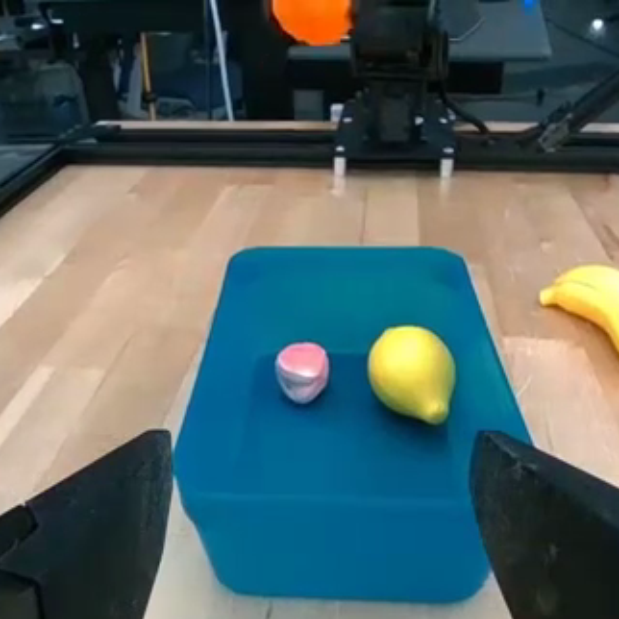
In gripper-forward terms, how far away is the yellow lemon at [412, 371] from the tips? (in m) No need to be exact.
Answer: 0.19 metres
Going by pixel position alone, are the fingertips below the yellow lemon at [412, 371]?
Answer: yes
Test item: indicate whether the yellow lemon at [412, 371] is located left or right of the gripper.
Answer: right
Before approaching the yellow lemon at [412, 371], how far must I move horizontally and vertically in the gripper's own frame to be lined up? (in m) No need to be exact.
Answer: 0.06 metres right, then 0.06 metres down
